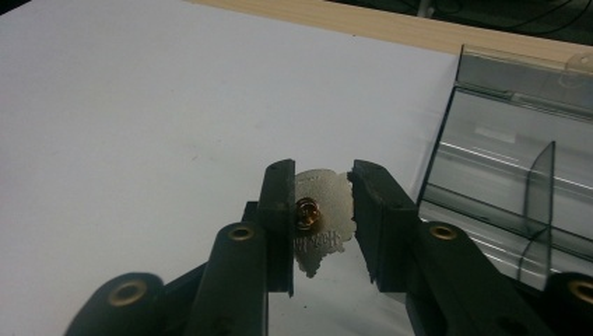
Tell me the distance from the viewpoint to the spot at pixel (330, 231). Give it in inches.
3.6 in, roughly.
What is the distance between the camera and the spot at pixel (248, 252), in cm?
Its depth is about 6.1 cm.
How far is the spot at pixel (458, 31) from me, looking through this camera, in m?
The depth is 0.306 m.
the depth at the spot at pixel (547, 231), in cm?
The camera is 16.3 cm from the spot at pixel (547, 231).
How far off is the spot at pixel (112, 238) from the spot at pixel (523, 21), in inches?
Looks like 74.8 in.
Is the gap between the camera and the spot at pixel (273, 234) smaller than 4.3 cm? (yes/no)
No.
